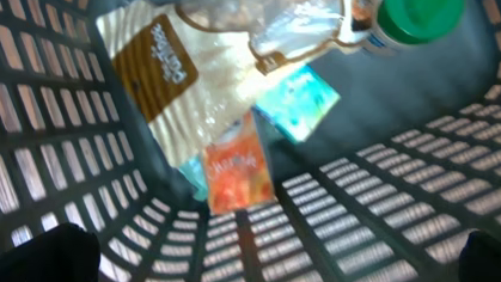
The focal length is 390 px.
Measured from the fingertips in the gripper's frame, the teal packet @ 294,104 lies 0.015 meters to the right, 0.061 meters down and 0.211 meters forward.
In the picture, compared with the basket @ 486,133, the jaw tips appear lower.
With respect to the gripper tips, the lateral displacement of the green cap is 0.113 meters to the right.
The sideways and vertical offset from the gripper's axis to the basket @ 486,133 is 0.162 meters to the right and 0.075 meters down.
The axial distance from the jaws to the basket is 0.189 meters.
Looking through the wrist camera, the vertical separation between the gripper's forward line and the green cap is 0.013 meters up.
